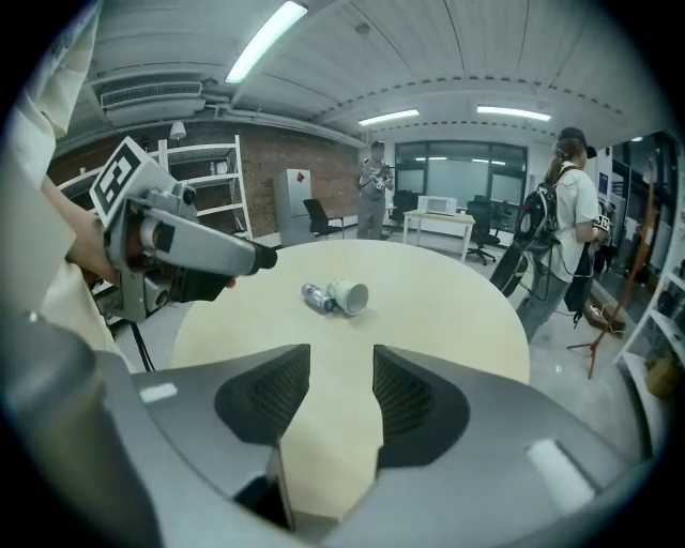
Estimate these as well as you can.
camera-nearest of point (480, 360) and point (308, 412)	Point (308, 412).
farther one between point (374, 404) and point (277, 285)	Point (277, 285).
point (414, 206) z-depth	4.09 meters.
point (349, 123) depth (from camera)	3.24 meters.
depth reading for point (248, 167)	2.39 meters.
